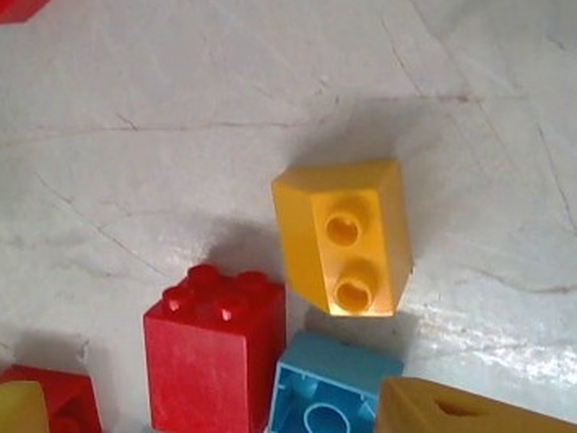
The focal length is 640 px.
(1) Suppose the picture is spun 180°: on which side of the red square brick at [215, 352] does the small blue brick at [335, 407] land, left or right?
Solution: left
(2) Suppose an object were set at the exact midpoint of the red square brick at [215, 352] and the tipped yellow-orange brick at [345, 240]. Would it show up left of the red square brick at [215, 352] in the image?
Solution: no
